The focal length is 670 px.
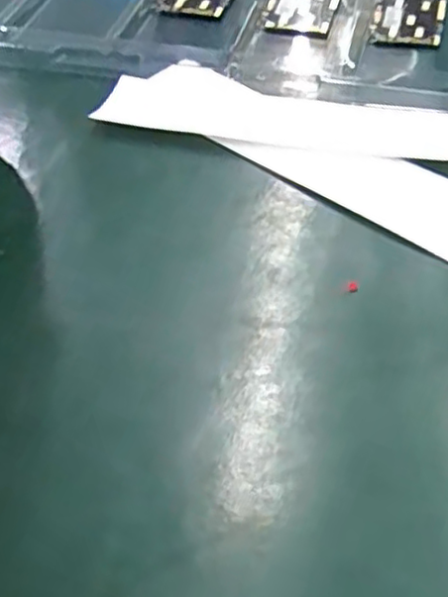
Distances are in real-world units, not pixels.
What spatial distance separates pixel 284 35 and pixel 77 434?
27.0 cm

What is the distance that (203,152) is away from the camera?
34.0cm

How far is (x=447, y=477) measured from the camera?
22.2 cm

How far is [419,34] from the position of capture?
1.267 ft

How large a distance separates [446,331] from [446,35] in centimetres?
21.8

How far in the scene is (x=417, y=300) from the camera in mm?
267

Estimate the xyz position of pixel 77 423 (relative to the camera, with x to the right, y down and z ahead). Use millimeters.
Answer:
(-51, 44, 254)

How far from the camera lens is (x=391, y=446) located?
9.16 inches

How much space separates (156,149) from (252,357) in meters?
0.136

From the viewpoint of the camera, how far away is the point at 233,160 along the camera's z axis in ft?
1.101

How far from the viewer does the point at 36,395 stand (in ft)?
0.869

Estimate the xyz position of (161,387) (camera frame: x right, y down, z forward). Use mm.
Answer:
(-22, 33, 259)

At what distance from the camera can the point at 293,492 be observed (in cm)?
22.9

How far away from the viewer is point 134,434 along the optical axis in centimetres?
24.7

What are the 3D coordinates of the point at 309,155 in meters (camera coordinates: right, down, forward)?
(0.043, -0.071, 0.324)
